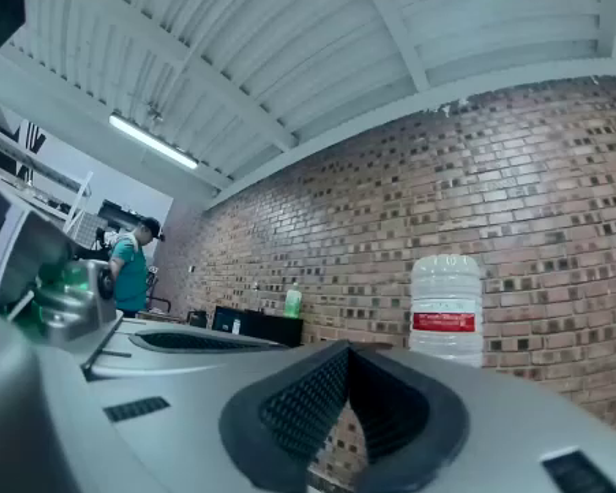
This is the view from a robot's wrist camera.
Depth of the bottle seen at (444,310) from the viewer in meters? Roughly is fine.

around 0.49 meters

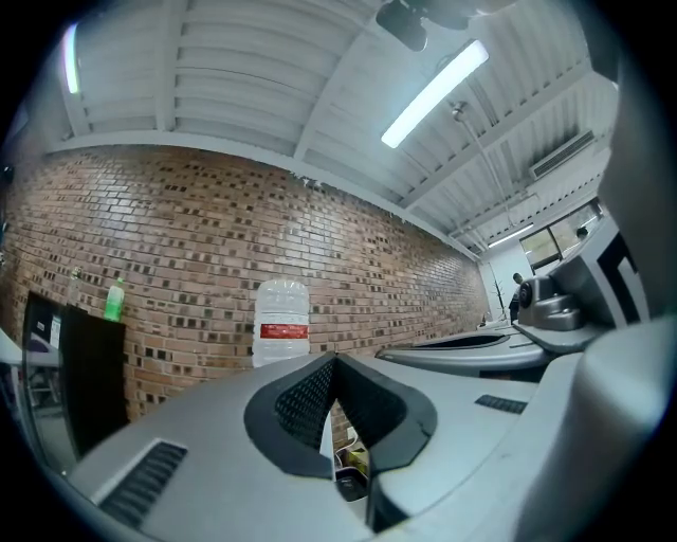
Depth of the bottle seen at (282,324) from the viewer in meters? Roughly is fine.

around 0.57 meters

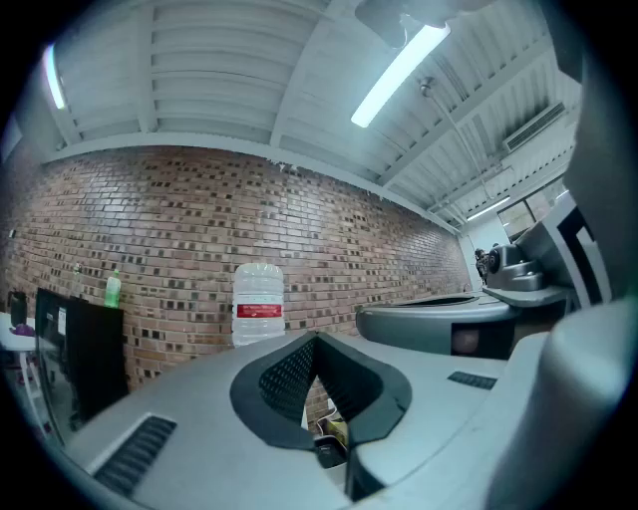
Depth of the bottle seen at (259,304) from the viewer in meters? Roughly is fine.

around 0.59 meters

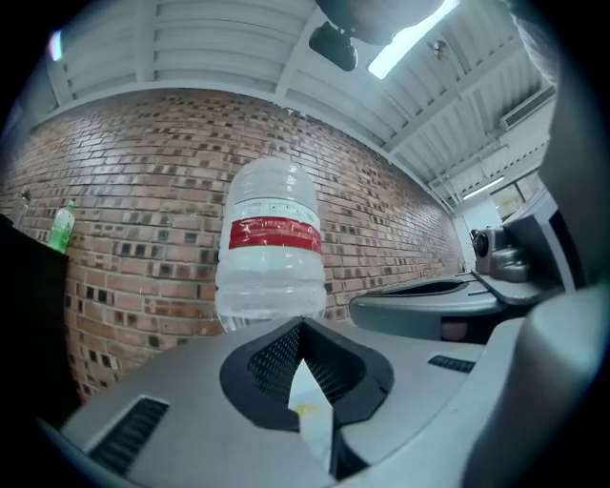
Depth of the point at (328,344) from the viewer in meters? Roughly is fine.

around 0.07 meters

